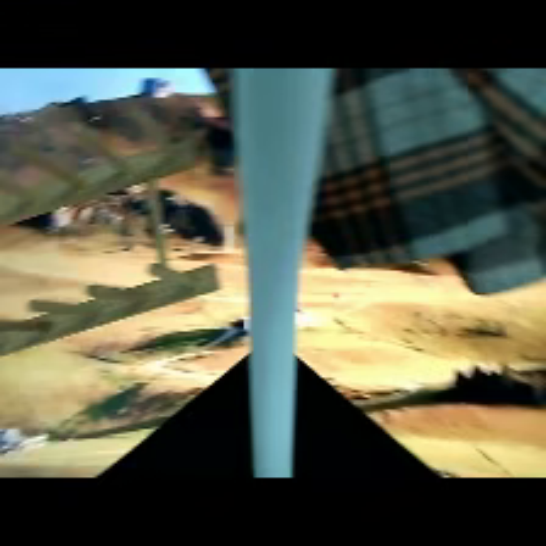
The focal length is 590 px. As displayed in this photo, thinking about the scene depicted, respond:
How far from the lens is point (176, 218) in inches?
17.15

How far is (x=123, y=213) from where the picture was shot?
440 mm

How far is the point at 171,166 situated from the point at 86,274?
0.106 metres

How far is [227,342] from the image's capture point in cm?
43.2

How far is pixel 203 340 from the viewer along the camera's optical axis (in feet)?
1.426

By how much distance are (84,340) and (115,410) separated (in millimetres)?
60

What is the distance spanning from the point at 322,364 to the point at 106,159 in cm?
21.5

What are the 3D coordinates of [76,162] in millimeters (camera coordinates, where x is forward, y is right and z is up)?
(421, -128, 87)

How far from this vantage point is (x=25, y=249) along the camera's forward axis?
1.483ft

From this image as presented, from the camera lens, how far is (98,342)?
1.470ft

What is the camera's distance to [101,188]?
0.426 metres

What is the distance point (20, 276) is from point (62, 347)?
63 mm

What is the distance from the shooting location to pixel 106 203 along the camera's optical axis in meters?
0.430

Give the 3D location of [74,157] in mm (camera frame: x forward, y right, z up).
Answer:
(422, -130, 90)

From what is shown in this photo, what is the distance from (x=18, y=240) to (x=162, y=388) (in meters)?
0.160

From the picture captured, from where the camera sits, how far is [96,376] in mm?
446

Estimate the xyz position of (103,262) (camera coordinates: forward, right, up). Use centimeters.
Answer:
(44.5, -11.5, 1.5)

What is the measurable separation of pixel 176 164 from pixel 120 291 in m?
0.107
